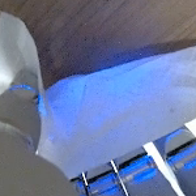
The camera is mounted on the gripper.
(1) Find the depth of the spot at (190, 4).
Solution: 4.9 inches.
(2) What distance separates the spot at (1, 22) from the spot at (140, 16)?
Solution: 2.1 inches.
(3) Is the spot at (1, 22) less than 2.9 inches out from the lens?
Solution: No.
(4) How far away from the viewer does the spot at (96, 29) sit?
Solution: 5.0 inches.
(5) From where this photo was taken, how far away is the spot at (71, 26)?
Solution: 4.9 inches.
(6) Range to the spot at (48, 52)?
Solution: 5.1 inches.
(7) Range to the spot at (140, 16)?
Solution: 4.9 inches.
(8) Give the depth of the spot at (66, 73) relative to the camera.
Solution: 5.4 inches.
